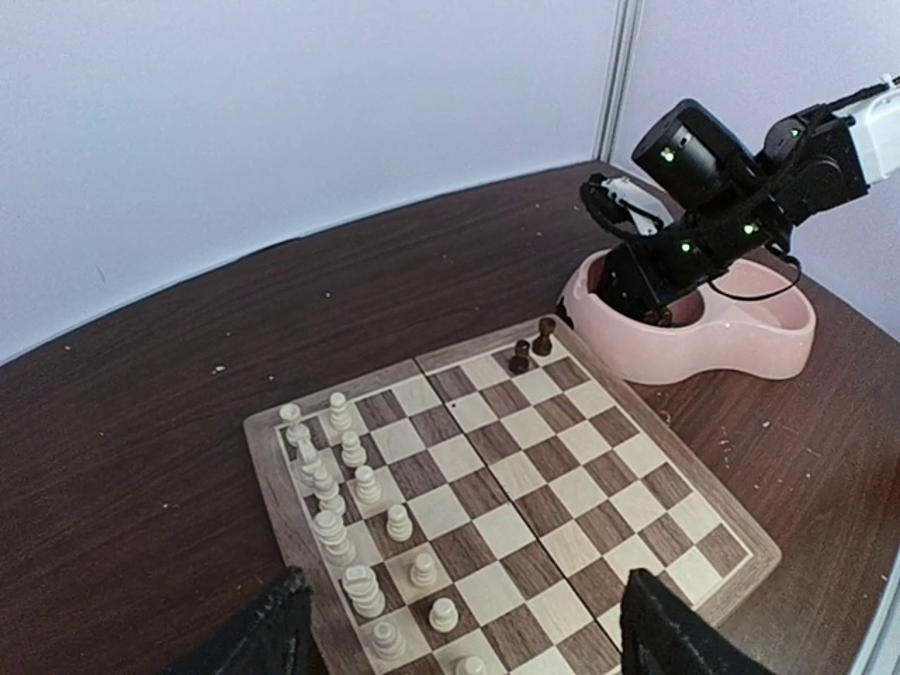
(1) What distance along the pointing axis separates the jaws from the pink bowl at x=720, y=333?
A: 13.6 centimetres
B: 30.9 centimetres
C: 9.0 centimetres
D: 20.5 centimetres
Solution: B
(2) Camera distance of the board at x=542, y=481?
A: 16.1 centimetres
B: 30.2 centimetres
C: 4.6 centimetres
D: 8.6 centimetres
Solution: B
(3) Measured only along the gripper's pointing direction, how far away from the fingertips is the dark pawn at x=521, y=364?
A: 12.6 centimetres
B: 2.7 centimetres
C: 5.9 centimetres
D: 27.2 centimetres
Solution: D
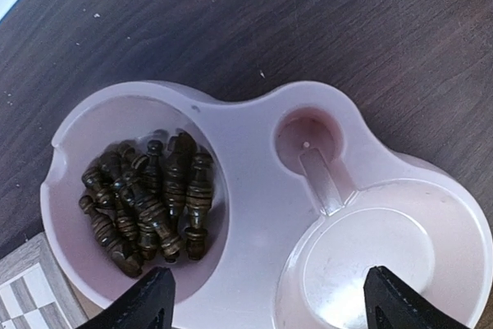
(4) What distance along the pointing axis separates the jaws from the dark pawn at x=126, y=258?
A: 2.0 centimetres
B: 4.4 centimetres
Solution: B
